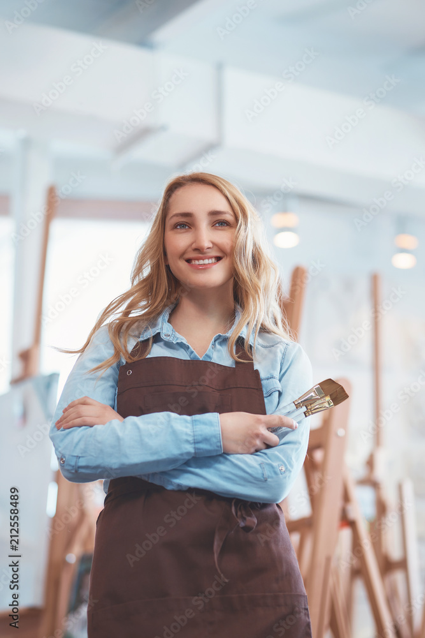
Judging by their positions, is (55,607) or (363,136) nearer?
(55,607)

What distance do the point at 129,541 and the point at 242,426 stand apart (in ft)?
1.07

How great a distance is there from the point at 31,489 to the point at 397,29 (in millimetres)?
3427

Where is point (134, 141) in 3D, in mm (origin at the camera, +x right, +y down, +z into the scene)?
(-509, -1158, 4191)

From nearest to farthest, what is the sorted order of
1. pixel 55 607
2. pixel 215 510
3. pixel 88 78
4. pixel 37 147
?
pixel 215 510, pixel 55 607, pixel 88 78, pixel 37 147

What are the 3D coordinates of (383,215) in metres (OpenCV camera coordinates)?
(1.63, -0.99, 6.09)

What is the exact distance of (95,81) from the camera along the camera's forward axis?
12.8 feet

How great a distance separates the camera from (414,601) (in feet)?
11.9

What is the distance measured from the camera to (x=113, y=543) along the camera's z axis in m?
1.31

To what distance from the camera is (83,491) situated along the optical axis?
3.63m

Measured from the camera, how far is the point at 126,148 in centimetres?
429

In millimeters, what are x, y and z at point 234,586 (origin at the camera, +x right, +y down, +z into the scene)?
(43, 530, 1271)

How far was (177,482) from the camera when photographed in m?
1.31

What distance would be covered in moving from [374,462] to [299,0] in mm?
2883

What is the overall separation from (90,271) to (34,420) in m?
1.93

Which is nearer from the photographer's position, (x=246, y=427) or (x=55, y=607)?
(x=246, y=427)

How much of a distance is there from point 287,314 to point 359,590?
369 centimetres

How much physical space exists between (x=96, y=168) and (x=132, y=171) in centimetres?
31

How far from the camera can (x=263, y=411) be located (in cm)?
140

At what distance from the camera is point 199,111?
4.19 meters

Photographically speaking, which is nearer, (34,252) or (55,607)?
(55,607)

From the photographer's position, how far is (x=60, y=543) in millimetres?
3254

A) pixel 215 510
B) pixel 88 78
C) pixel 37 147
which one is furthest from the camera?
pixel 37 147
